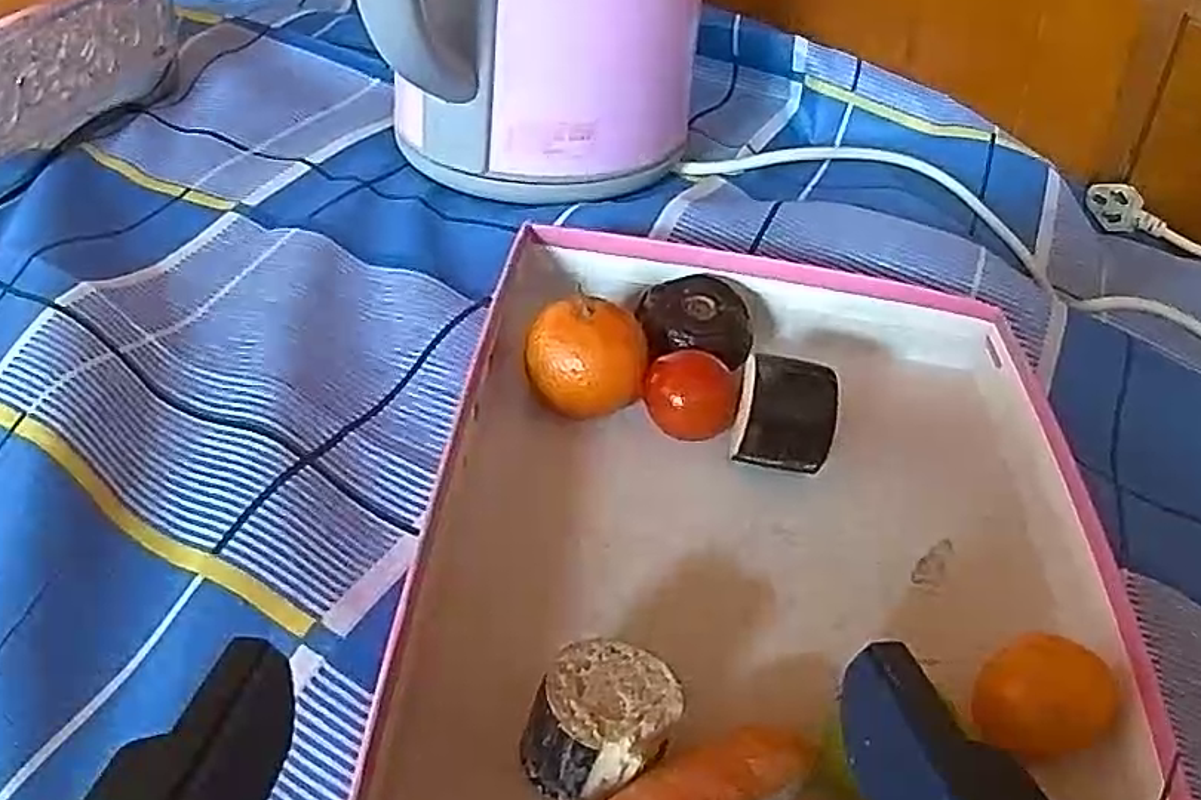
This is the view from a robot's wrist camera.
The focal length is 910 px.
The tangerine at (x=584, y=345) vs the red tomato at (x=691, y=393): smaller in real life is the red tomato.
The translation of the tangerine at (x=584, y=345) that puts it where the red tomato at (x=691, y=393) is, in camera coordinates, is 0.03 m to the right, 0.01 m down and 0.00 m back.
